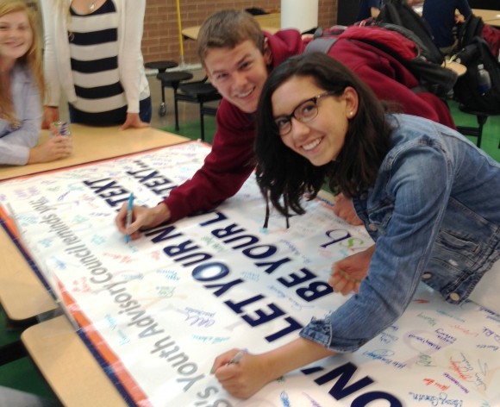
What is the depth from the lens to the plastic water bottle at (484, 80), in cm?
312.5
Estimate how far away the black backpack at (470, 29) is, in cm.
440.2
